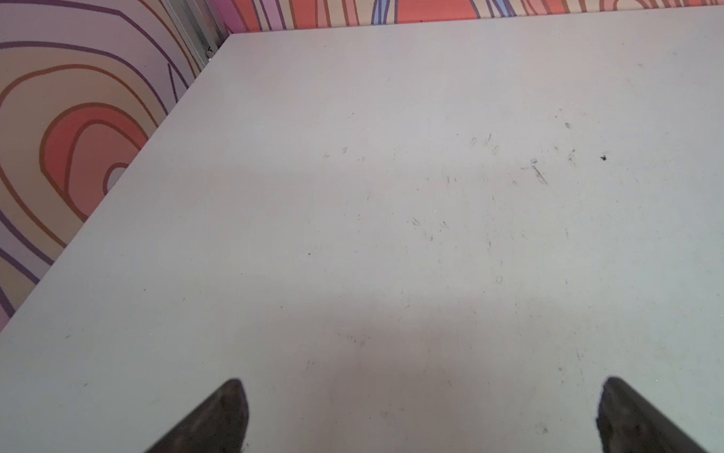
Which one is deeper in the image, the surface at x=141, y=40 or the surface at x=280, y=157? I think the surface at x=141, y=40.
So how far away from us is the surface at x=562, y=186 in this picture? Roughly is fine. Maybe 0.21 meters.
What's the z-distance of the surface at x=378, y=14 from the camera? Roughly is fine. 0.40 meters, roughly.
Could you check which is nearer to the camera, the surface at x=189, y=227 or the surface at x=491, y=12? The surface at x=189, y=227 is in front.
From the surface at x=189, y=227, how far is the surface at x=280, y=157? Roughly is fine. Roughly 0.07 meters.
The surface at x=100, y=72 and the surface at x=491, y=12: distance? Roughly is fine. roughly 0.39 meters
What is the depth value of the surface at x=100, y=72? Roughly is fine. Close to 0.36 meters.
